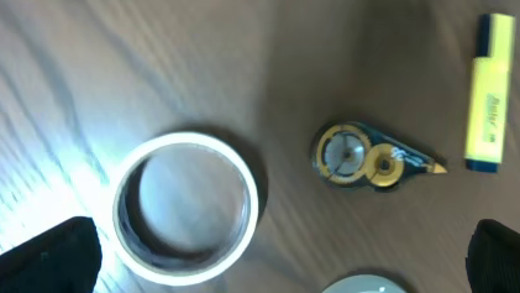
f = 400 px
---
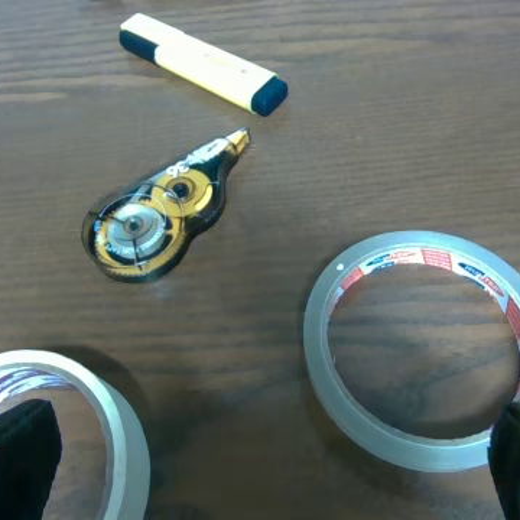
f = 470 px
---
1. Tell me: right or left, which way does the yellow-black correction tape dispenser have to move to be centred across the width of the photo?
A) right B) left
A
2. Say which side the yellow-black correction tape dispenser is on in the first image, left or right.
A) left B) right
B
